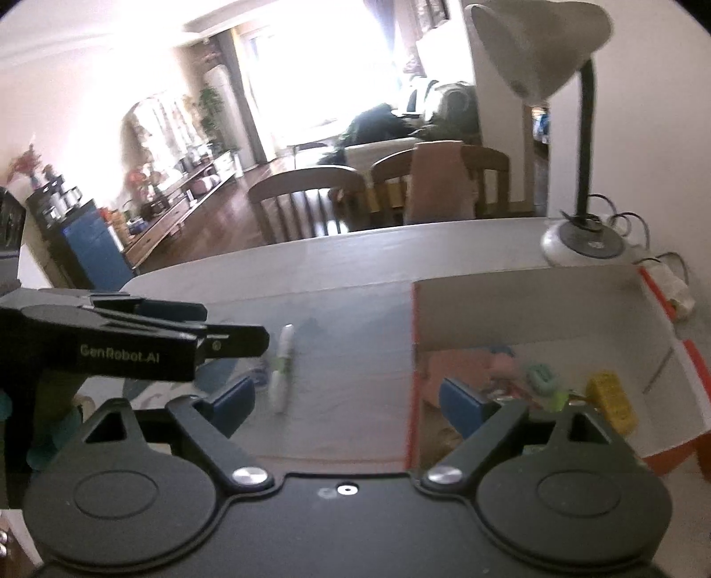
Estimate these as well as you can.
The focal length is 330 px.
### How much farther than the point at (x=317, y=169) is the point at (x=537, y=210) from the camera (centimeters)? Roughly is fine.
102

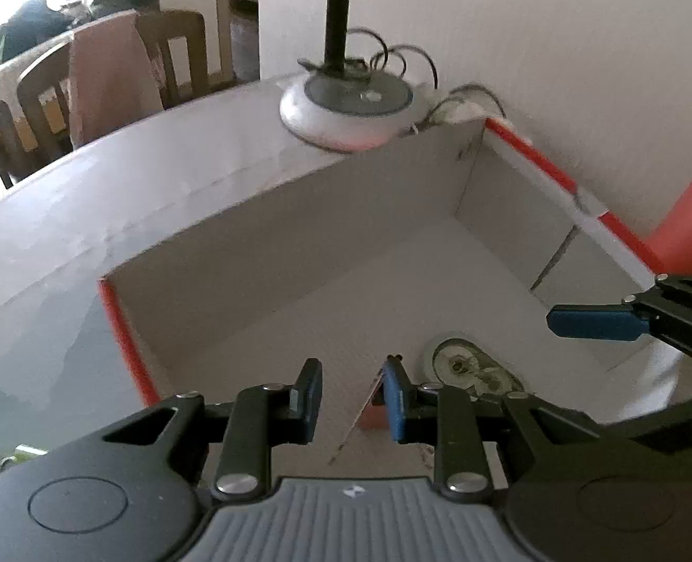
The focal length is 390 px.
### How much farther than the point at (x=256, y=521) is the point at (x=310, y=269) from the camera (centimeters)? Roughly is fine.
20

